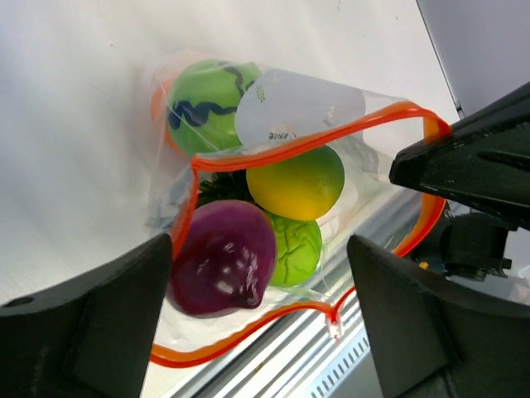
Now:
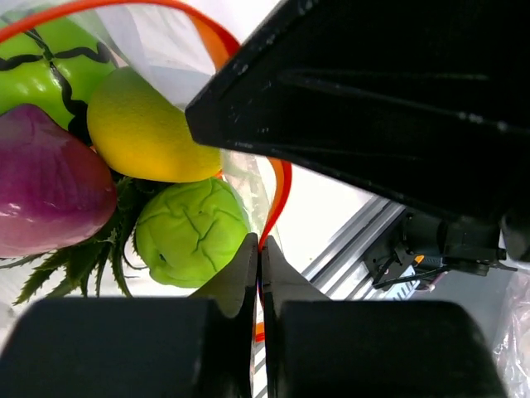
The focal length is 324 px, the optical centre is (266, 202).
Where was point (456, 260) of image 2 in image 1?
[457, 267]
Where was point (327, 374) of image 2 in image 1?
on the gripper
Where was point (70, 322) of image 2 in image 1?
on the gripper
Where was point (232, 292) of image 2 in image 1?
on the gripper
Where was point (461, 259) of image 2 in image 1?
[462, 267]
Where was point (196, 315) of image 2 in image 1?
on the gripper
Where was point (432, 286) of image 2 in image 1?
hidden
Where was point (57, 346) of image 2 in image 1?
on the gripper
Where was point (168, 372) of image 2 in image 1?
on the gripper
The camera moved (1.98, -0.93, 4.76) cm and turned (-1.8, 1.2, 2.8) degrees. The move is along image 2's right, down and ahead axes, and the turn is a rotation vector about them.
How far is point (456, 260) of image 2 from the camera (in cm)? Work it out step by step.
Same point in image 1: (457, 267)
Lens distortion: small
Without the rotation = (457, 267) rotated by (1.8, -1.2, -2.8) degrees = (450, 247)
Parallax in y = 247 - 260 = -13 px
Pixels from centre = 247 - 202 = 45 px
Depth = (focal length * move down - pixels from centre * move ahead) / parallax = (324 * (-0.93) - 45 * 4.76) / (-13) = (-301.32 - 214.2) / (-13) = -515.52 / (-13) = 39.7 cm
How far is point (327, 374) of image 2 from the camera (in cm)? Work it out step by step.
Same point in image 1: it moves with the camera, so can't triangulate
Depth by eye ~ 2.9 cm
